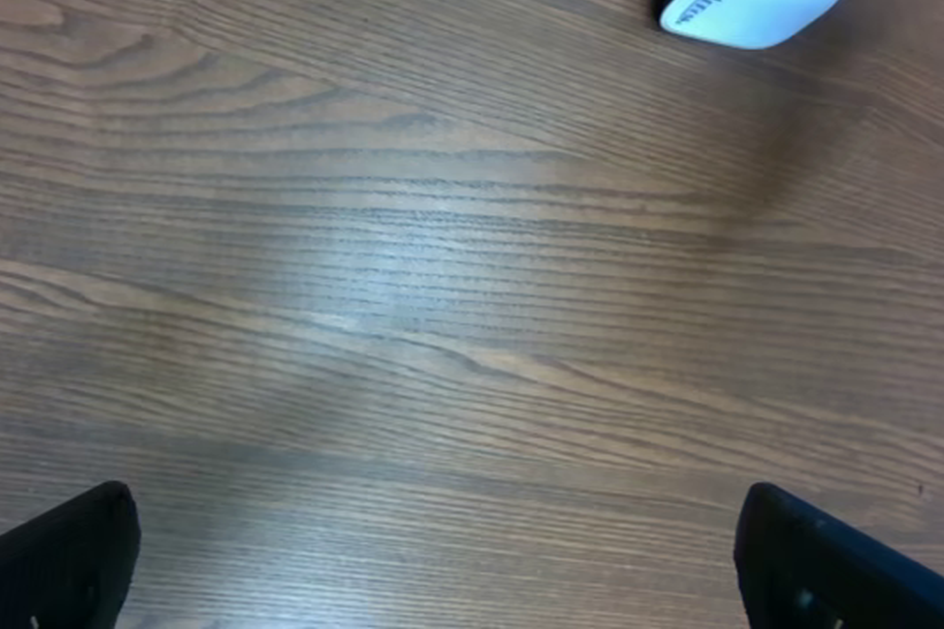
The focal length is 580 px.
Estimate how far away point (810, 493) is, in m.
0.385
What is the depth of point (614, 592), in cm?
34.9
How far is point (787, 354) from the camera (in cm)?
37.8
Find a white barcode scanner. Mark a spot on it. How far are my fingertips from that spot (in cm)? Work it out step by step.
Where the fingertips would meet: pixel (420, 515), depth ≈ 9.5 cm
White barcode scanner: pixel (745, 20), depth ≈ 32.8 cm
Ahead = object depth - fingertip depth = 32.8 - 9.5 = 23.3 cm
Right of the fingertips ≈ 18.5 cm
Down from the fingertips ≈ -20.2 cm
Straight-line distance = √(ahead² + right² + down²) = √(23.3² + 18.5² + (-20.2)²) = 36.0 cm
